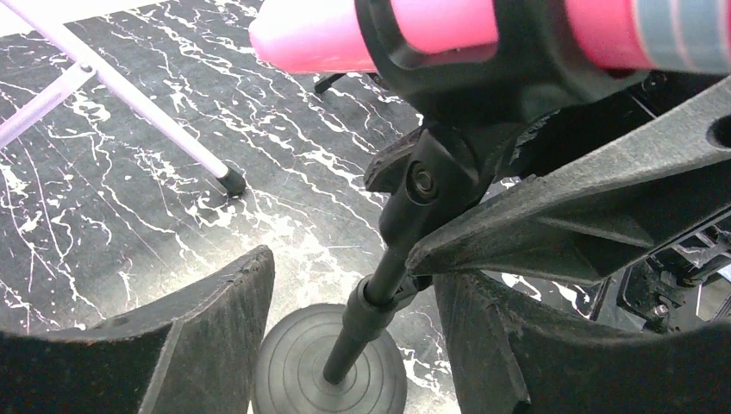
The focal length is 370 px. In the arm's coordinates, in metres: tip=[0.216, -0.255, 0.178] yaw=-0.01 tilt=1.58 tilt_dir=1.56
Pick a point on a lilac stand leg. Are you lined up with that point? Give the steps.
Lilac stand leg: at (52, 29)
Going straight down, the gripper lands at: (352, 254)
Error right in the picture: about -0.185 m
Error up in the picture: about 0.147 m
Picture right, in the arm's axes = (cos(yaw), sin(yaw)) = (cos(-0.01), sin(-0.01)) = (1.000, -0.010)
Picture up, in the arm's axes = (-sin(yaw), cos(yaw)) = (0.010, 1.000)
Move = error right * picture right + error up * picture up = -0.185 * (1.000, -0.010) + 0.147 * (0.010, 1.000) = (-0.184, 0.149) m
Goal = tip + move = (0.216, -0.255) + (-0.184, 0.149) = (0.032, -0.106) m
Length of the move = sqrt((-0.184)^2 + 0.149^2) = 0.237 m
Lined up (within 0.02 m)? 0.237 >= 0.02, so no
